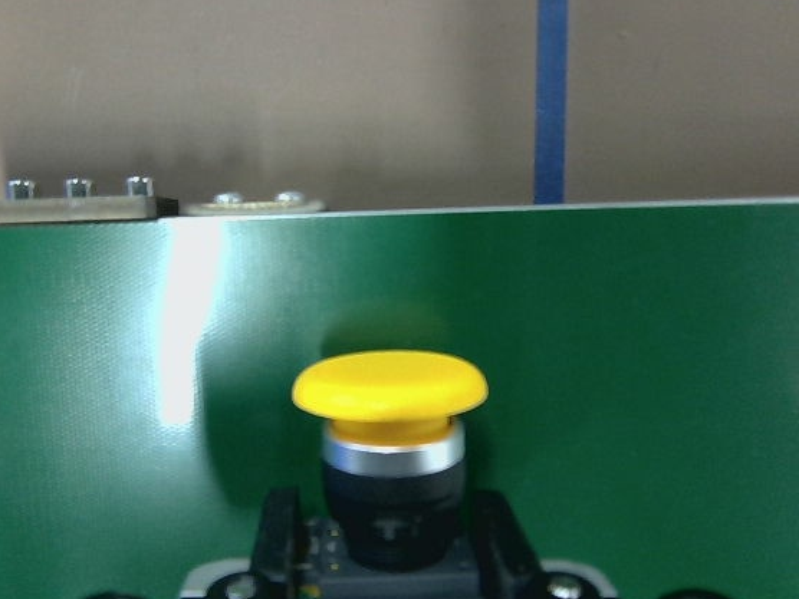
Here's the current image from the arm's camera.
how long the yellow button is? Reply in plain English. I'd put the yellow button at 0.040 m.
